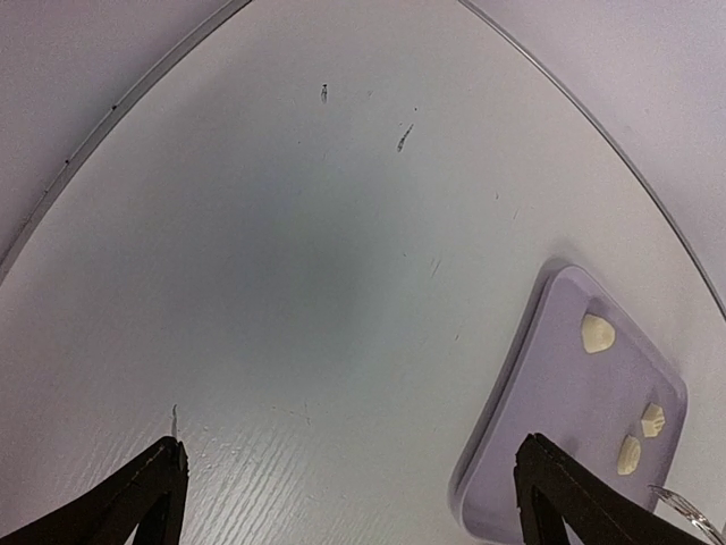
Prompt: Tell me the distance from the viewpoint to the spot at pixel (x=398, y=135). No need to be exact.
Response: approx. 25cm

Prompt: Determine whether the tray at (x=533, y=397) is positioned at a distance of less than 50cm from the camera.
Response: yep

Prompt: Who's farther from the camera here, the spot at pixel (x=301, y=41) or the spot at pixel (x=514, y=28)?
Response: the spot at pixel (x=514, y=28)

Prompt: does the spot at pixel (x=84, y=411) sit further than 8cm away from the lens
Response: yep

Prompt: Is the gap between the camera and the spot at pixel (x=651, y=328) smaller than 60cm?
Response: yep

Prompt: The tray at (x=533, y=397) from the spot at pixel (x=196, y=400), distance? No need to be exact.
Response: approx. 23cm

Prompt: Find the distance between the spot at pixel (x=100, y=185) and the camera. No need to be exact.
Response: approx. 18cm

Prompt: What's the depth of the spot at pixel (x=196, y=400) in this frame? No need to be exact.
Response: approx. 18cm

